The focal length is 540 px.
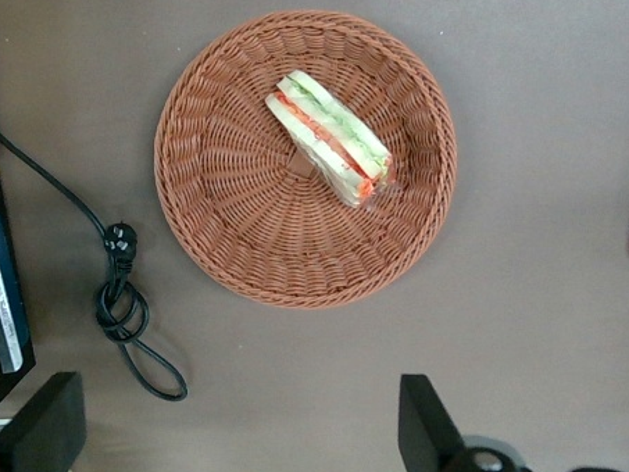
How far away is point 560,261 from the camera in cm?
61.1

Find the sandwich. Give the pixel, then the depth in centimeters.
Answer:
[329, 138], 46.9 centimeters

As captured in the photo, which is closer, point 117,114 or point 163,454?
point 117,114

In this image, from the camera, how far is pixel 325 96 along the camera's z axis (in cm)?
49.2

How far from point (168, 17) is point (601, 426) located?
26.86 inches

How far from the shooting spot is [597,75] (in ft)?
1.81

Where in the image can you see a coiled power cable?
[124, 299]

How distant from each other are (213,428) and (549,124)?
20.54 inches

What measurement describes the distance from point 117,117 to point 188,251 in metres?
0.16

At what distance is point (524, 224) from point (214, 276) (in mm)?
338

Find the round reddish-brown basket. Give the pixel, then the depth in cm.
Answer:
(240, 204), 57.1 cm

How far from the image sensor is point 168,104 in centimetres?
49.8

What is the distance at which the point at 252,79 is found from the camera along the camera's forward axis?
21.00 inches

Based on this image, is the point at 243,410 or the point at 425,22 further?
the point at 243,410

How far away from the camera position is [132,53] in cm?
53.7

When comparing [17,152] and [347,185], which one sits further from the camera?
[17,152]

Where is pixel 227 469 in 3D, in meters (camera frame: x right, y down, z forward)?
(-0.112, 0.295, 0.688)

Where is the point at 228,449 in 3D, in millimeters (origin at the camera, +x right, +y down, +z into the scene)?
(-108, 265, 679)

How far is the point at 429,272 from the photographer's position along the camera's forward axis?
613 millimetres

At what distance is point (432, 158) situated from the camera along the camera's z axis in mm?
530
